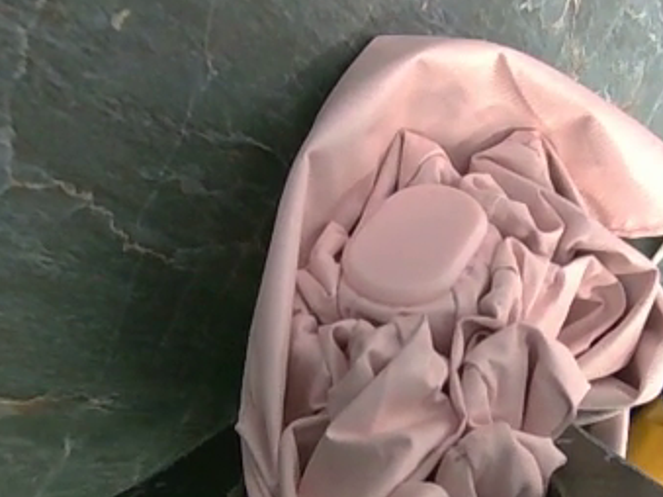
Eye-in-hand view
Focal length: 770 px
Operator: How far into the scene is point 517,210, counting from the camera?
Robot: Around 0.107 metres.
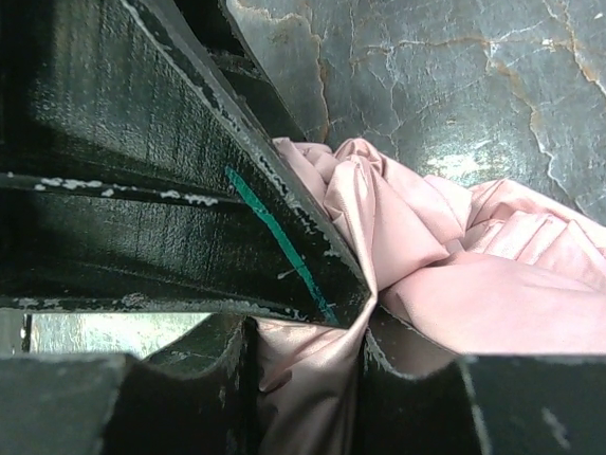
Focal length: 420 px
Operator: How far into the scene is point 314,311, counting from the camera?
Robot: Around 0.089 metres.
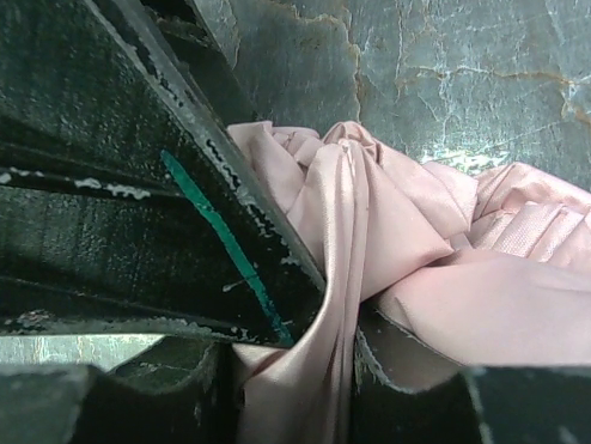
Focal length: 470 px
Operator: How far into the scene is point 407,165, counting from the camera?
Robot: Around 0.112 metres.
